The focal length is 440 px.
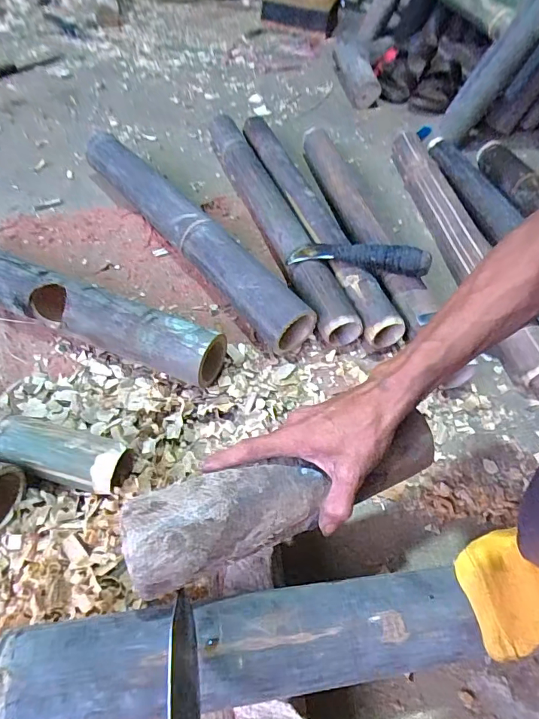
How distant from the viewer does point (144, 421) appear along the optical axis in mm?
521

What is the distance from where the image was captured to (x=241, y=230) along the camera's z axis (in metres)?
0.768

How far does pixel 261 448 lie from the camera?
1.119ft

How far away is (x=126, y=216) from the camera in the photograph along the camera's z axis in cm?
78.0

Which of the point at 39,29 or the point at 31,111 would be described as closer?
the point at 31,111

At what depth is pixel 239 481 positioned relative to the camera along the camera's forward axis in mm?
336

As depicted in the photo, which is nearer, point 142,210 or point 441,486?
point 441,486

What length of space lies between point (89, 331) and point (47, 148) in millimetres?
629

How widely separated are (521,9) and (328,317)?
68.2 centimetres

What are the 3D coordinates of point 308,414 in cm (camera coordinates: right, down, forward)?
(3.1, 4.4, 35.1)

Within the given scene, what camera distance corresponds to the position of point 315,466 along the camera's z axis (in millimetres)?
344

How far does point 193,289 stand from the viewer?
685 mm

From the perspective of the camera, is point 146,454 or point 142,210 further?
point 142,210

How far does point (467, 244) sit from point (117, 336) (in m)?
0.573

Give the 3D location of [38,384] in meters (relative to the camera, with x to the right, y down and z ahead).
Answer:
(-0.298, 0.033, 0.565)

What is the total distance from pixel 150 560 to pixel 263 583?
0.141 meters

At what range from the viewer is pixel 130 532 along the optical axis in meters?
0.303

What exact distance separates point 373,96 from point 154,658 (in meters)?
1.172

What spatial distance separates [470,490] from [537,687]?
18.8cm

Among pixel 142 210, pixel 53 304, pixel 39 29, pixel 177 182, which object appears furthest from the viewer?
pixel 39 29

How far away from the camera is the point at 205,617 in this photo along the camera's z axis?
326 millimetres

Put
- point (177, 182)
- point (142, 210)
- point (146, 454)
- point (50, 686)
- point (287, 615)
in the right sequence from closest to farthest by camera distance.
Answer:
point (50, 686), point (287, 615), point (146, 454), point (142, 210), point (177, 182)

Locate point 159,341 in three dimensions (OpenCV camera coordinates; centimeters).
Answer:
(-13.5, -2.2, 53.4)
